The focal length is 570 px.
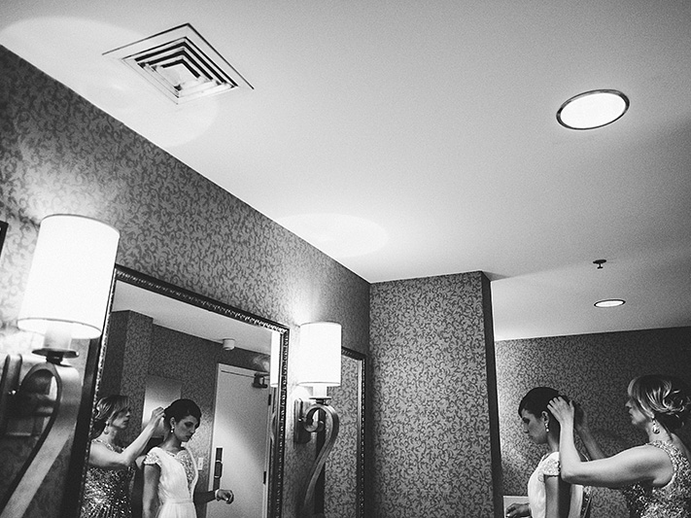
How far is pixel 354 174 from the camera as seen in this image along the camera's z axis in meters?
2.36

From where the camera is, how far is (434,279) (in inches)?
146

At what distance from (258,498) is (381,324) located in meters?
1.59

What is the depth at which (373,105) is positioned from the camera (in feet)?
6.20

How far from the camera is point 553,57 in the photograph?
1653 millimetres

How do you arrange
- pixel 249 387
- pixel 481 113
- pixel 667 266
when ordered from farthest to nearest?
1. pixel 667 266
2. pixel 249 387
3. pixel 481 113

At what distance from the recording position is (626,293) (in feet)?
13.5

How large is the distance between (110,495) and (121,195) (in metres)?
0.97

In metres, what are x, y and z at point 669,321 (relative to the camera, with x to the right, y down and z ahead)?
(2.89, 0.56, 5.03)

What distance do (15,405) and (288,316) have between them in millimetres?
1490

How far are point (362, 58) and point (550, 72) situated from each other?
0.58 metres

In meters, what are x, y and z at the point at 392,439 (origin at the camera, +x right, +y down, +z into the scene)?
(0.29, 1.13, 3.53)

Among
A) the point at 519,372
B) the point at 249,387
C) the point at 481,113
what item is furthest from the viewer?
the point at 519,372

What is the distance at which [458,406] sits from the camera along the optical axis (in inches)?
134

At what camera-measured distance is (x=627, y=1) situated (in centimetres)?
145

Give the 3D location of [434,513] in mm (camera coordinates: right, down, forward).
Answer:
(518, 1475, 3271)

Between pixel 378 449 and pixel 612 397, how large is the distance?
291 cm

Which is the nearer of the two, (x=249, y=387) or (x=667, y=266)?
(x=249, y=387)

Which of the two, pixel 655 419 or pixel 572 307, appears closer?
pixel 655 419

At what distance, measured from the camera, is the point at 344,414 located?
3309 mm

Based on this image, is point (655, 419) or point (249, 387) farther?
point (249, 387)

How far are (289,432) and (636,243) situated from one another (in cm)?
213

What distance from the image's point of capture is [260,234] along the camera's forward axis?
2.74 meters
